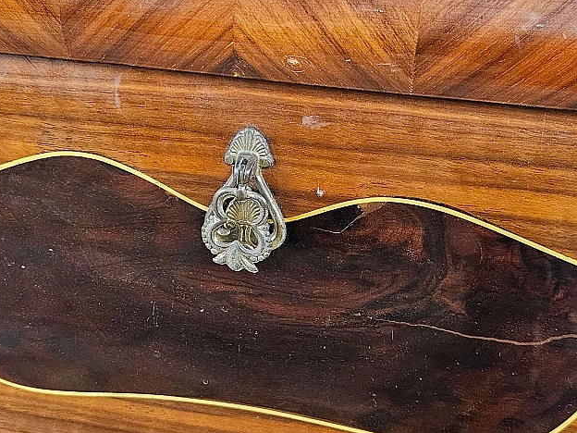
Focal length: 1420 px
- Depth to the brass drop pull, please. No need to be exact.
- 56 cm
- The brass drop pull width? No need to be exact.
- 3 cm
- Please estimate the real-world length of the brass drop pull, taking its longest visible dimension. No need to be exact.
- 6 cm
